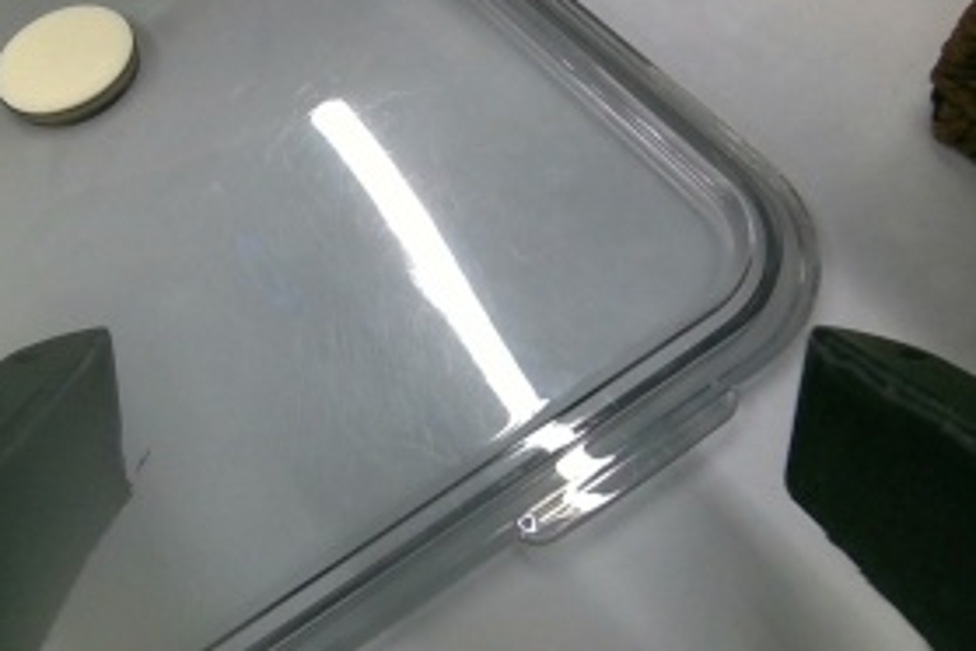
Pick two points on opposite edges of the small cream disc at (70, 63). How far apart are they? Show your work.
True span ≈ 3.5 cm
Edge pixels: (1, 98), (132, 32)
Span in pixels = √((132 − 1)² + (98 − 32)²) = 147 px
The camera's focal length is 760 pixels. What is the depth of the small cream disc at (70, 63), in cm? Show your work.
Distance = focal length × true span / span in pixels = 760 × 3.5 / 147 = 18.1 cm
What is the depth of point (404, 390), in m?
0.13
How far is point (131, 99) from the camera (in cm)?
17.9
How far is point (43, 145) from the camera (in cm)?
17.6
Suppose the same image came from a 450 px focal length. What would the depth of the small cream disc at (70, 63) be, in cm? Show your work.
Distance = focal length × true span / span in pixels = 450 × 3.5 / 147 = 10.7 cm
